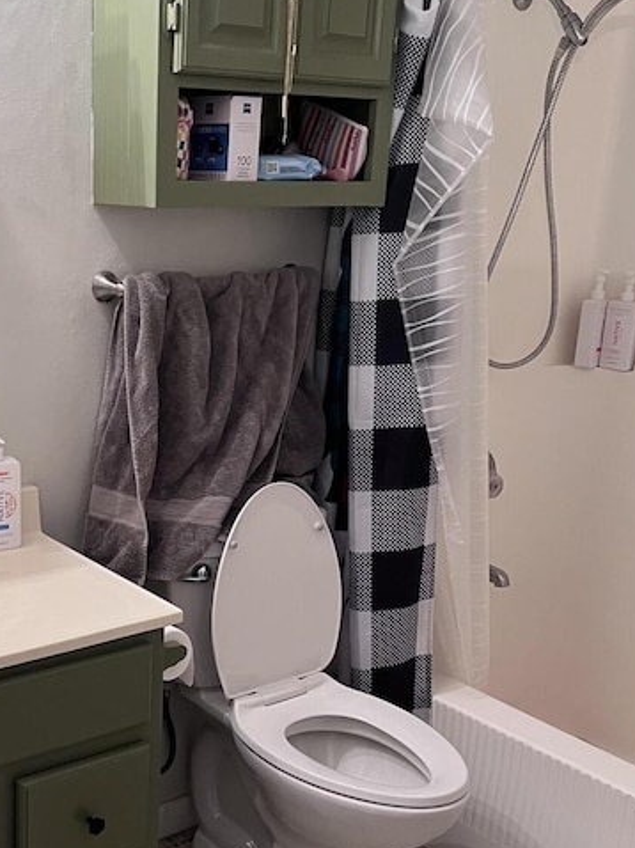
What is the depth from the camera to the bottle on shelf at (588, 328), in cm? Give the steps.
Edges: (598, 273), (585, 370)
Real size across the line of sight ~ 23.1 cm
Size in the image = sqrt((598 - 585)**2 + (370 - 273)**2) = 98 px
Focal length ~ 1200 px
Depth = focal length * real size / size in the image = 1200 * 23.1 / 98 = 282.9 cm
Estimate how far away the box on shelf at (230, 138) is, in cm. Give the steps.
Edges: (225, 94), (225, 182)
Real size across the line of sight ~ 15.2 cm
Size in the image = 182 - 94 = 88 px
Depth = focal length * real size / size in the image = 1200 * 15.2 / 88 = 207.3 cm
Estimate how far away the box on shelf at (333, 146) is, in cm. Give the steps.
Edges: (332, 108), (333, 181)
Real size across the line of sight ~ 13.5 cm
Size in the image = sqrt((333 - 332)**2 + (181 - 108)**2) = 73 px
Depth = focal length * real size / size in the image = 1200 * 13.5 / 73 = 221.9 cm
